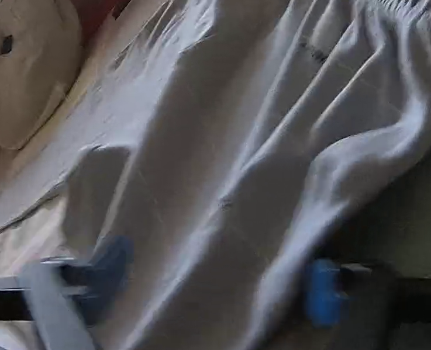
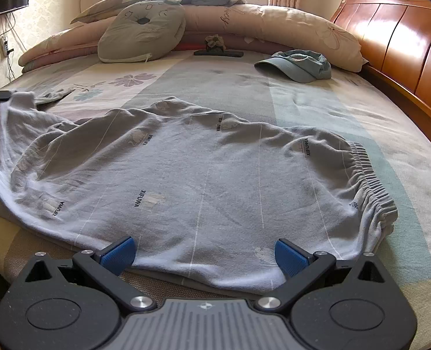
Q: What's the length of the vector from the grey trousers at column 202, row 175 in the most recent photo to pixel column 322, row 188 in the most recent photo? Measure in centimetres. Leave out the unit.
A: 11.4
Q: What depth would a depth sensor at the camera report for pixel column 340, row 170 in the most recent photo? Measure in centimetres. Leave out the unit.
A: 19.2
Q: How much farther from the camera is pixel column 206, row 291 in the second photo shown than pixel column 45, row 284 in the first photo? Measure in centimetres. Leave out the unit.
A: 4.1
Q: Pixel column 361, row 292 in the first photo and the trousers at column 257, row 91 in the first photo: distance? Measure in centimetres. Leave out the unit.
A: 15.8
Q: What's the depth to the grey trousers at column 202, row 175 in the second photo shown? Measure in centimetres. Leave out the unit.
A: 19.9
